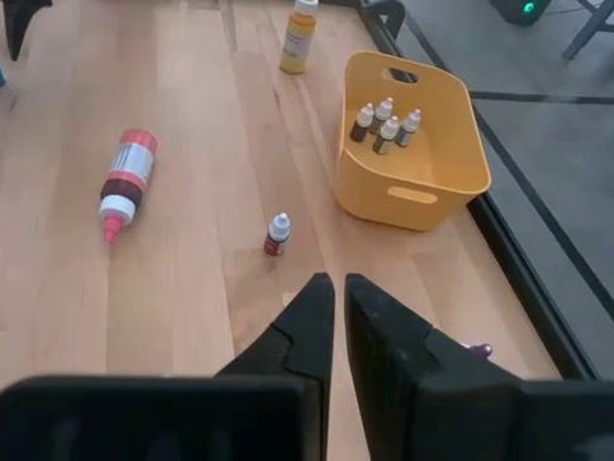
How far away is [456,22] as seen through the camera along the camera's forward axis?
2.961 metres

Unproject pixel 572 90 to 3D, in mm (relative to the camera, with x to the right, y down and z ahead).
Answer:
(1670, -883, 2675)

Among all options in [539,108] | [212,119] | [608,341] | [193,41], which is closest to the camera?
[212,119]

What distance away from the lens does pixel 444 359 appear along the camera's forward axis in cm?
6.5

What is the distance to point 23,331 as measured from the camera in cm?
29.1

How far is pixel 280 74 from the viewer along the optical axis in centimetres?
56.2

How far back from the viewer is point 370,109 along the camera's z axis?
1.594 ft

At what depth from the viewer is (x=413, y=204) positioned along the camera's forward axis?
403 millimetres

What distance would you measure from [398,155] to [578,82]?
9.585 feet

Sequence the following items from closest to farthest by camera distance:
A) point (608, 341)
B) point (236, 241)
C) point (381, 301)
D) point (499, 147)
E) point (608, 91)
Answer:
point (381, 301), point (236, 241), point (608, 341), point (499, 147), point (608, 91)

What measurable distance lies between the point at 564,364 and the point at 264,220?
1.008ft

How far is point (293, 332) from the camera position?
0.073 meters

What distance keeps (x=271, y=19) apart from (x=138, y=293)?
50.0 centimetres

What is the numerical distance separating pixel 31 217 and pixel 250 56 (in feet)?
1.172

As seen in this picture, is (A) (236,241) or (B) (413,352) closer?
(B) (413,352)

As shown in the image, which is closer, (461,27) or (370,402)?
(370,402)

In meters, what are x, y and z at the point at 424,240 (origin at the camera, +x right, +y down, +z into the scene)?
(0.122, 0.010, 0.443)

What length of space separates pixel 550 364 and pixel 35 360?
429 millimetres

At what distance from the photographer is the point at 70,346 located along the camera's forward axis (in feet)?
0.963

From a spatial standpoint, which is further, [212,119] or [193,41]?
[193,41]

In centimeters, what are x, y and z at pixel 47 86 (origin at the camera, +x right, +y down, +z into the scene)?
(-28.7, -15.9, 44.4)

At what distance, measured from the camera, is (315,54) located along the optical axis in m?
0.615

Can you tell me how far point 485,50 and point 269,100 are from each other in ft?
9.054
